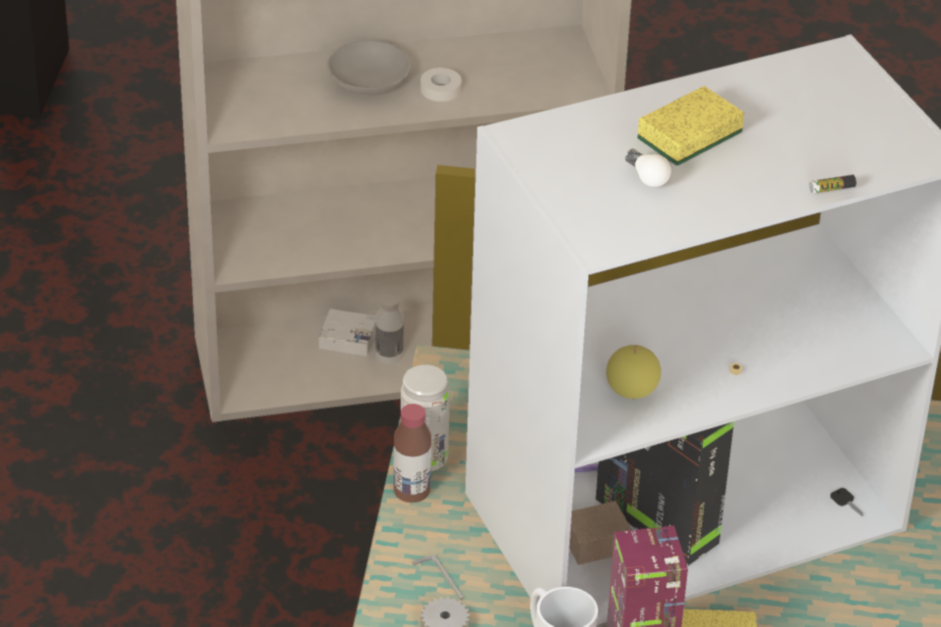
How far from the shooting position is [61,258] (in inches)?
190.61

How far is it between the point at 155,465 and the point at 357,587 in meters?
0.433

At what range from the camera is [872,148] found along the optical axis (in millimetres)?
2996

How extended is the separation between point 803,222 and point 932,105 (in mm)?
1676

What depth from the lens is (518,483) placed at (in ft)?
10.450

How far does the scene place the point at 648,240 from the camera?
2863 millimetres

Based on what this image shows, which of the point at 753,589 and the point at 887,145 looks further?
the point at 753,589

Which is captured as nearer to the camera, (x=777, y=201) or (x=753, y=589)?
(x=777, y=201)

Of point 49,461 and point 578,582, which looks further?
point 49,461

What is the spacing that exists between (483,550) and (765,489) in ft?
1.217

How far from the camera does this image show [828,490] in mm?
3393

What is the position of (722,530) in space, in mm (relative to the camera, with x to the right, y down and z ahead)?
(313, 269, 3334)

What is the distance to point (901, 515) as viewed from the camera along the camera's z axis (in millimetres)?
3339

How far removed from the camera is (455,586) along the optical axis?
3254mm

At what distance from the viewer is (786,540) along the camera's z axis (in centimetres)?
332.4

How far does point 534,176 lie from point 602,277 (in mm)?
852

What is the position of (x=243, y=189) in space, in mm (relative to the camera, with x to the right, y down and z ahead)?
(-379, -207, 4497)
